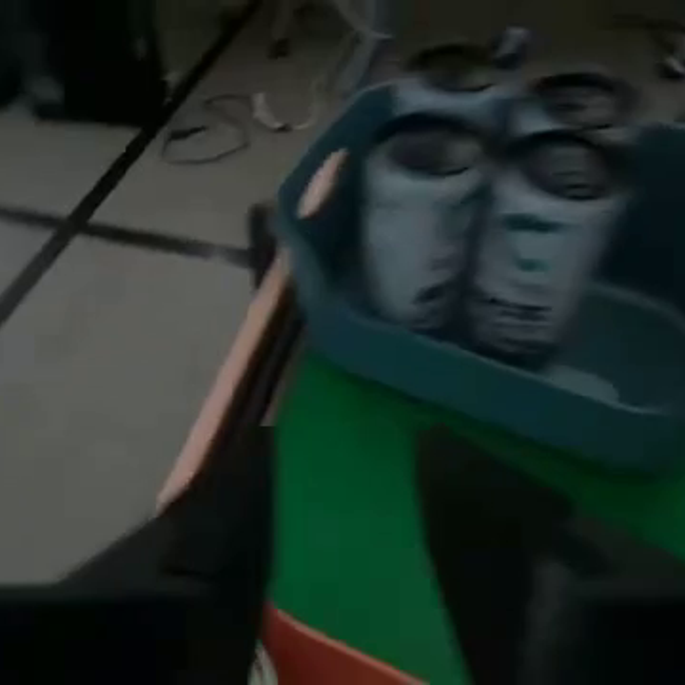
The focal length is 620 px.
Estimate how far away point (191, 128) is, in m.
2.153
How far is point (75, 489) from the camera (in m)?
1.304
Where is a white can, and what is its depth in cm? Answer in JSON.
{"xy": [558, 191], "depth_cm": 27.0}
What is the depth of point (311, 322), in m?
0.383
